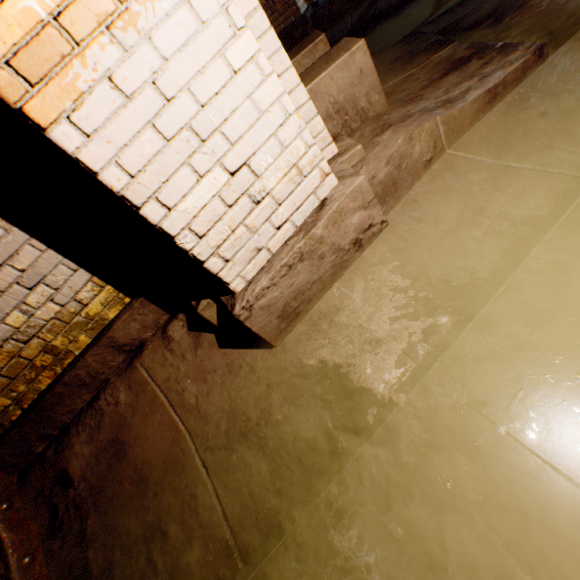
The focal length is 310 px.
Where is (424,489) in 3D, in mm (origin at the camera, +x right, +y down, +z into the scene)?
(536, 796, 1260)

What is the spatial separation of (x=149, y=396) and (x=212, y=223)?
1.26 m

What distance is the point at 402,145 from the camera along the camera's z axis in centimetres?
178

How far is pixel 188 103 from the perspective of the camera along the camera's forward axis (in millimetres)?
1236

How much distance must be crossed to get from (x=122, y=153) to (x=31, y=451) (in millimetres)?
2134

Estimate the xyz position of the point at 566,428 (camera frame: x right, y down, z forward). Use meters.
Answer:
(0.99, 0.49, 1.13)

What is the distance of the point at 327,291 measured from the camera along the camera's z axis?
74.1 inches

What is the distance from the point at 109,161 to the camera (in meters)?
1.17

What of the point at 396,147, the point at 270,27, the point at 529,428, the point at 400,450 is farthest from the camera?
the point at 396,147

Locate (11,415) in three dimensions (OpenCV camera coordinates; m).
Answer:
(-1.81, 0.81, 2.04)

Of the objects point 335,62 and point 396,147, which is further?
point 335,62

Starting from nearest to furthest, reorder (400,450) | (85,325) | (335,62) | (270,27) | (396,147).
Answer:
(400,450) < (270,27) < (396,147) < (335,62) < (85,325)

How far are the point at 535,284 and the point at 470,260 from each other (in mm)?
291

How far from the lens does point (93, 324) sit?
6.77 feet

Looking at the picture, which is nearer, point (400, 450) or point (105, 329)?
point (400, 450)

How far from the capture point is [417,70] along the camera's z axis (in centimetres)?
250

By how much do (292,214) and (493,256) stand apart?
40.0 inches

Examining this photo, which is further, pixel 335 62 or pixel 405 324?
pixel 335 62

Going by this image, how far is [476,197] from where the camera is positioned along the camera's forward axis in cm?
172

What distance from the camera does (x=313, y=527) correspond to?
140cm

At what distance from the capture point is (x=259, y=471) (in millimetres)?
1546

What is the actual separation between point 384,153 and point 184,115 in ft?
3.71

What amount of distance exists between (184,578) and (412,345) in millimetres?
1511
